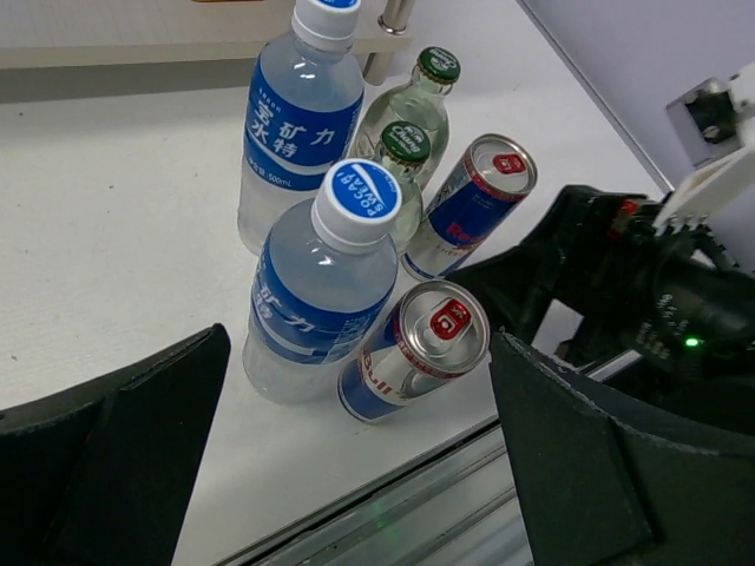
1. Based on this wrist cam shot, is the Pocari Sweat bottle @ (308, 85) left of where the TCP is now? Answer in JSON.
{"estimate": true}
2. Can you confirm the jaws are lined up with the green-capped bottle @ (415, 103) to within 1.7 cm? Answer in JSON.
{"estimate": false}
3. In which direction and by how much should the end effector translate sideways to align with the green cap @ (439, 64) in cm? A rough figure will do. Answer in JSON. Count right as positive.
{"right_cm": 4}
